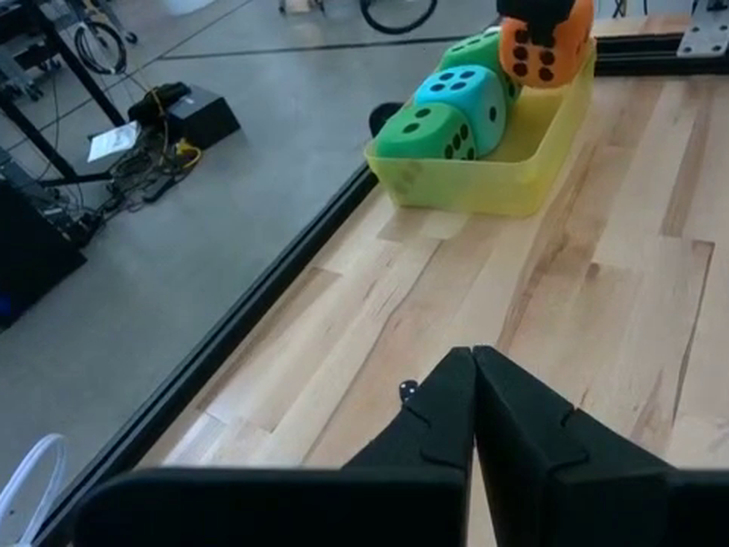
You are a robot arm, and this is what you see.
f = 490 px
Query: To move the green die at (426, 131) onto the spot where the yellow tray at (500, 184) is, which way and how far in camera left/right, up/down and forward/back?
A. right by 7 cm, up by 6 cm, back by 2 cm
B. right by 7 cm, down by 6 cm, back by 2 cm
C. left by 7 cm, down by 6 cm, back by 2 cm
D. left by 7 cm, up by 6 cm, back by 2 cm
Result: B
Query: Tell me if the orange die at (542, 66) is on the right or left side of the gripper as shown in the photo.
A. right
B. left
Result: A
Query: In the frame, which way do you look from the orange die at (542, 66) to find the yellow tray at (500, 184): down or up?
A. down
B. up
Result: A
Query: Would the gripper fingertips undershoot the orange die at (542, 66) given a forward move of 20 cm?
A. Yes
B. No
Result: A
